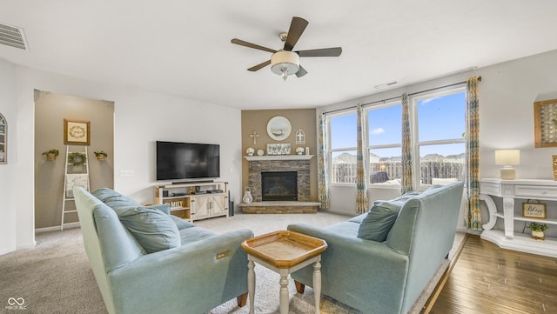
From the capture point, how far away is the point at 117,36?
8.71 ft

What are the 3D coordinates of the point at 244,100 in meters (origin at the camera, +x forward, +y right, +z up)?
(5.23, -0.79, 1.30)

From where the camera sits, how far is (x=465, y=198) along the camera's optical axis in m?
3.82

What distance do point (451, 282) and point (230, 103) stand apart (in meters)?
4.96

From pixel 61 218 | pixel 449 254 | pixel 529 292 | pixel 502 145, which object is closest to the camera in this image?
pixel 529 292

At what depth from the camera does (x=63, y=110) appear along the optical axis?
4285 millimetres

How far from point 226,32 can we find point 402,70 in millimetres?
2834

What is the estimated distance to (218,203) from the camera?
508cm

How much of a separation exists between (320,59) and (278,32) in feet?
3.03

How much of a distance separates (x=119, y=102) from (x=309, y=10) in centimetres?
387

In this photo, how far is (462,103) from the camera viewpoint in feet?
13.0

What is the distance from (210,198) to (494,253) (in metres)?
4.74

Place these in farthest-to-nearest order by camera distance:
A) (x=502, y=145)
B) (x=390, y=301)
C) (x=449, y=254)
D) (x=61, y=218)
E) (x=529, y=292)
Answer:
(x=61, y=218) → (x=502, y=145) → (x=449, y=254) → (x=529, y=292) → (x=390, y=301)

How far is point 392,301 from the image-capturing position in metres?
1.48

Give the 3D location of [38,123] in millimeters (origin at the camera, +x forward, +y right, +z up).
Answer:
(4094, -4299, 609)

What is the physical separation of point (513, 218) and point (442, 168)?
3.99 ft

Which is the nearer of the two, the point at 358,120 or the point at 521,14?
the point at 521,14

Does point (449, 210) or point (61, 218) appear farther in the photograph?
point (61, 218)

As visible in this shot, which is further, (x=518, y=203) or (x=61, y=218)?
(x=61, y=218)

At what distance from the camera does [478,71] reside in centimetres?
371

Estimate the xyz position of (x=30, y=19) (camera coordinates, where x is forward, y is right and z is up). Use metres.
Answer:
(2.35, -2.56, 1.41)

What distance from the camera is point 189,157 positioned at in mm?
5051

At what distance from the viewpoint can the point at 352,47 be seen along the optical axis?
9.68 ft
